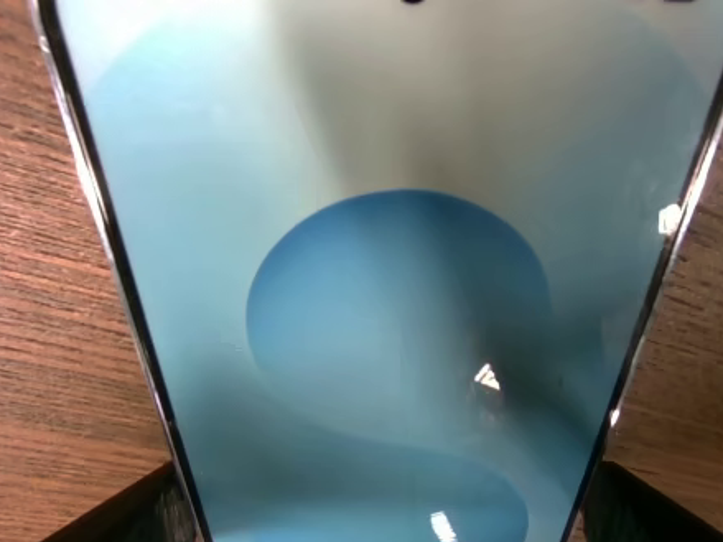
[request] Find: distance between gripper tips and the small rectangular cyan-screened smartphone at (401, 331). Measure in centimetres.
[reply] Around 3.3 centimetres.
